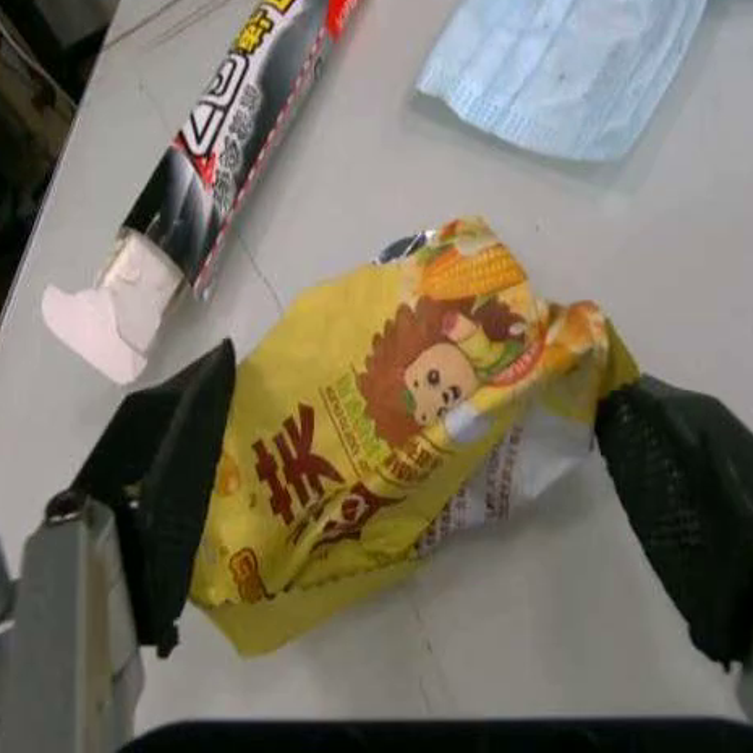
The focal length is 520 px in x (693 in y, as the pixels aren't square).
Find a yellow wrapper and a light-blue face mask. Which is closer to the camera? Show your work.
Yellow wrapper: pixel (399, 368), depth ≈ 11.7 cm
Light-blue face mask: pixel (557, 63), depth ≈ 17.6 cm
Depths: 11.7 < 17.6
Closer: yellow wrapper
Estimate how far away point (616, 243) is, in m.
0.144
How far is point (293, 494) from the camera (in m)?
0.114
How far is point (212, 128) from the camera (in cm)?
18.9
